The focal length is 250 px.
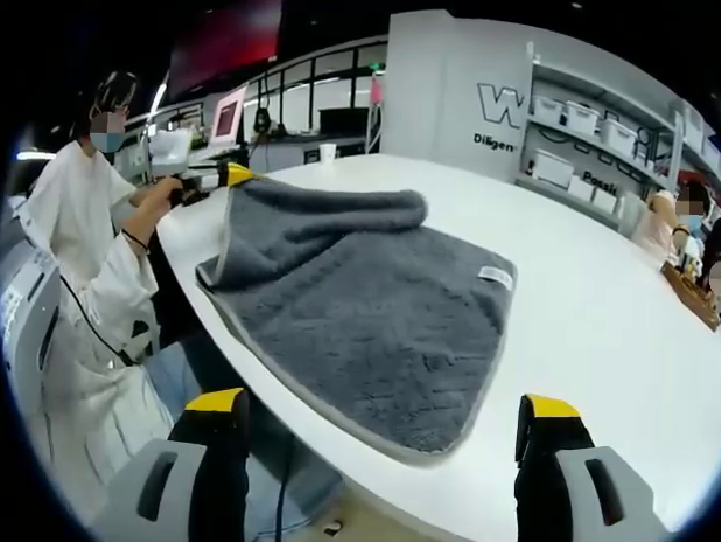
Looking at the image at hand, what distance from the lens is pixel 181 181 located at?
0.302 metres

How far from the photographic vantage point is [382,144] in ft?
8.924

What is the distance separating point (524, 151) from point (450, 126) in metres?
0.865

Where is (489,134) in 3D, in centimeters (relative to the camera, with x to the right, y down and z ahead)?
(137.6, -151.7, 212.3)

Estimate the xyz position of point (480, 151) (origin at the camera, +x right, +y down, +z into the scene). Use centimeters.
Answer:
(130.8, -136.0, 227.9)

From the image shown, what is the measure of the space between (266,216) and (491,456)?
39.8cm

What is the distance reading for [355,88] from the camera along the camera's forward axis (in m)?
3.156

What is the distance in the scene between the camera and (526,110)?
1.358m

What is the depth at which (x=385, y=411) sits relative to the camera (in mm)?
155

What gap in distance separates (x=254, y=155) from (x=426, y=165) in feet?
7.574

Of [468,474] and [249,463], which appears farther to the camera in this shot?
[249,463]

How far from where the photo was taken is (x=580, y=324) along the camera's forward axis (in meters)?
0.222

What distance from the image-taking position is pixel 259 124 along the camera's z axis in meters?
2.759

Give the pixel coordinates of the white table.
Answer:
[596, 332]

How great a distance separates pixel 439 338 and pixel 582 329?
21.4 cm

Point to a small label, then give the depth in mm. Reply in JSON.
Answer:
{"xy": [496, 277], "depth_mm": 294}

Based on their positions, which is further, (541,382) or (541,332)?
(541,332)

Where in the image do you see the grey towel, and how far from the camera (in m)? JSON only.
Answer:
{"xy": [373, 308], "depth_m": 0.245}

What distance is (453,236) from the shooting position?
1.304ft

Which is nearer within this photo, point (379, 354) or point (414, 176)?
point (379, 354)
